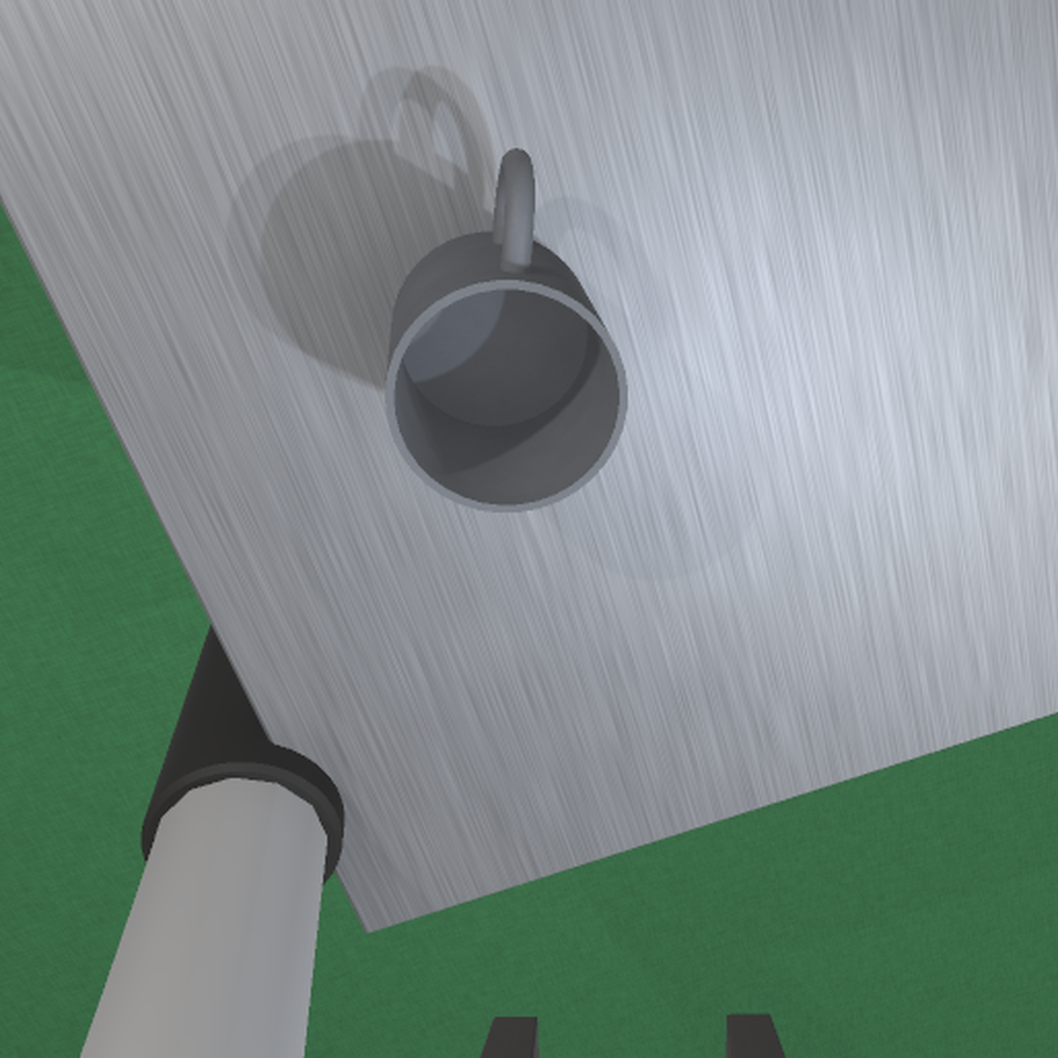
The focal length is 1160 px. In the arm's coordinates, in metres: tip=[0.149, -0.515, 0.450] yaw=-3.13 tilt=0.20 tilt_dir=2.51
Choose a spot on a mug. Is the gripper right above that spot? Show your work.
Mug: at (503, 365)
Going straight down, the gripper lands at: (487, 330)
Gap right in the picture ≈ 0.006 m
Gap up in the picture ≈ -0.015 m
Picture right, in the arm's axes = (cos(yaw), sin(yaw)) = (cos(-3.13), sin(-3.13)) = (-1.000, -0.012)
Picture up, in the arm's axes = (-sin(yaw), cos(yaw)) = (0.012, -1.000)
Move = gap right × picture right + gap up × picture up = 0.006 × (-1.000, -0.012) + (-0.015) × (0.012, -1.000) = (-0.006, 0.015) m
Target = tip + move = (0.149, -0.515) + (-0.006, 0.015) = (0.143, -0.500) m
Distance to move = √((-0.006)² + 0.015²) = 0.016 m
Lined up (within 0.02 m)? 0.016 < 0.02, so yes
